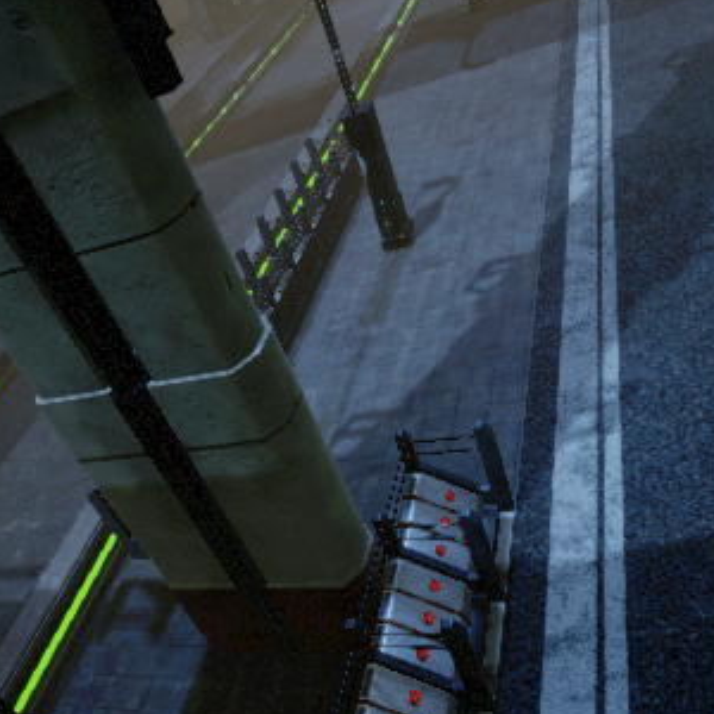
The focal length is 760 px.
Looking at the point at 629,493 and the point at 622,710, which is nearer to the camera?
the point at 622,710

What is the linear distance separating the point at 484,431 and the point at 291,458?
8.36 feet

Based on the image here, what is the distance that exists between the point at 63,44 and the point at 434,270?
9.63m

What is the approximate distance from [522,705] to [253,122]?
26.4m

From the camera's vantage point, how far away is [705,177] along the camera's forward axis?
1294 centimetres

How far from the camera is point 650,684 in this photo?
251 inches

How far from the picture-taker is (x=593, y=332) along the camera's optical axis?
1061 centimetres

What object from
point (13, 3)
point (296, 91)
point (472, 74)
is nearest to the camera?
point (13, 3)

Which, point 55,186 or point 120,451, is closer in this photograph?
point 55,186

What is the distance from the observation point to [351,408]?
11.0 m

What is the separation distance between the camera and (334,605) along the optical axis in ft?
22.5

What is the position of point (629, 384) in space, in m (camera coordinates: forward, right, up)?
(9.54, 3.22, -0.41)

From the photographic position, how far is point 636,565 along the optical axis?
739 cm

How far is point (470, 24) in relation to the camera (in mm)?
25032

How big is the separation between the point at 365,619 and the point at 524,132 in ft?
41.3

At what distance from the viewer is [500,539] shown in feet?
26.6

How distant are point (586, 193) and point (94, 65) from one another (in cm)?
1086

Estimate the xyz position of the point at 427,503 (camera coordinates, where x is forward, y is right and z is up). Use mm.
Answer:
(7991, 714, -1582)

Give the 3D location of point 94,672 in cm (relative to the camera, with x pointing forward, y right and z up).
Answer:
(830, -311, -373)

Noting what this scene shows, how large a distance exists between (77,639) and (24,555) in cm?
286

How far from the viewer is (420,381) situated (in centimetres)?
1096

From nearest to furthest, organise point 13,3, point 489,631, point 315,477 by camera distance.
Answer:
point 13,3 → point 315,477 → point 489,631

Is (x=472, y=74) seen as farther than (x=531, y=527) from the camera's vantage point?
Yes
